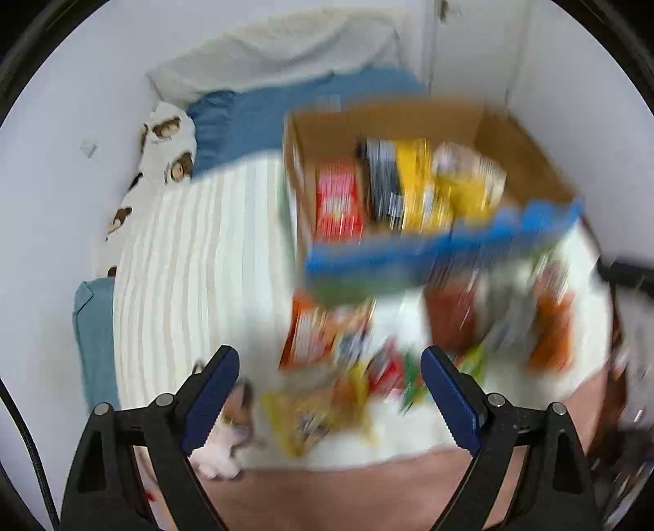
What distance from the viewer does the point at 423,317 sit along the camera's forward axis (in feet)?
0.869

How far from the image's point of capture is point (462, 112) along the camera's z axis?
0.296m

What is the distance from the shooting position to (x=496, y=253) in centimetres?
20.2

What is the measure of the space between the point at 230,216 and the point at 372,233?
21.3 cm

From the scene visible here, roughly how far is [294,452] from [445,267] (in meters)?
0.257

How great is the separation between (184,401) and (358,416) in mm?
225

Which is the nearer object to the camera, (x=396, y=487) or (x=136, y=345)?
(x=396, y=487)

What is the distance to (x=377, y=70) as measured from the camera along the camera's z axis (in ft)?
3.465

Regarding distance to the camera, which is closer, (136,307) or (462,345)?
(462,345)

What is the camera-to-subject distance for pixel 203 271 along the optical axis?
329mm

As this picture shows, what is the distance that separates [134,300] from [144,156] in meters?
0.991

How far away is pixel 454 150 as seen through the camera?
329mm

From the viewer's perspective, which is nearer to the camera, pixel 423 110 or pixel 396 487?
pixel 396 487

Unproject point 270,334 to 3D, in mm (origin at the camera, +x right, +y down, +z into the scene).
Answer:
(-68, 69, 285)

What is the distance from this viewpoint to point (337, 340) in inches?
10.59

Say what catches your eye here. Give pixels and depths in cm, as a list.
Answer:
- yellow bag (307, 417): 24.9 cm
- orange box (307, 335): 26.8 cm

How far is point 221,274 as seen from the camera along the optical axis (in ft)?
1.056

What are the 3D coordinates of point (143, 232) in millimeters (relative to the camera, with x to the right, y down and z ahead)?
(-360, -84, 387)
